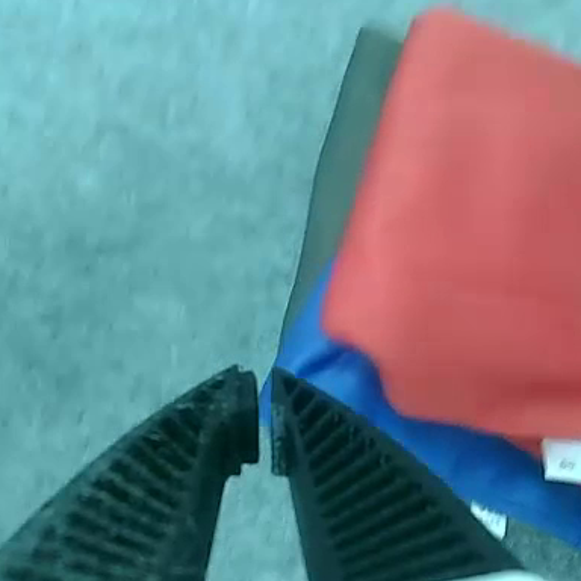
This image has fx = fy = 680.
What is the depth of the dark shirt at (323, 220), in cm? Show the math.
Physical size ≈ 13.0 cm
Edge pixels: (288, 334), (382, 30)
Size in the image = √((382 - 288)² + (334 - 30)²) = 318 px
Depth = focal length · physical size / size in the image = 680 · 13.0 / 318 = 27.8 cm
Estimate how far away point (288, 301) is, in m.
0.300
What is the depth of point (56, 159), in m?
0.290
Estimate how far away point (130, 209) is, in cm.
29.3
